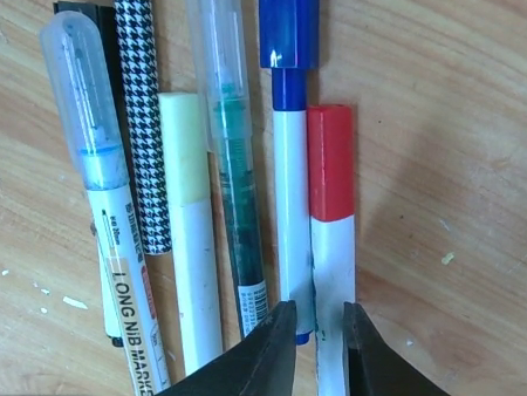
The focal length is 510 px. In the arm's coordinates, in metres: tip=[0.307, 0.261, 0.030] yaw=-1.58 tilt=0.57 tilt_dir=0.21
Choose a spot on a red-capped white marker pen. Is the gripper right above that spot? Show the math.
Red-capped white marker pen: pixel (330, 240)
Spot straight below the gripper: (319, 315)
Gap right in the picture ≈ 0.004 m
Gap up in the picture ≈ 0.023 m
Picture right, in the arm's axes = (cos(yaw), sin(yaw)) = (cos(-1.58), sin(-1.58)) = (-0.009, -1.000)
Picture up, in the arm's axes = (-sin(yaw), cos(yaw)) = (1.000, -0.009)
Move = gap right × picture right + gap up × picture up = 0.004 × (-0.009, -1.000) + 0.023 × (1.000, -0.009) = (0.023, -0.004) m
Target = tip + move = (0.307, 0.261) + (0.023, -0.004) = (0.330, 0.257) m
Distance to move = √(0.023² + (-0.004)²) = 0.023 m
Lined up (within 0.02 m)? 0.023 ≥ 0.02, so no
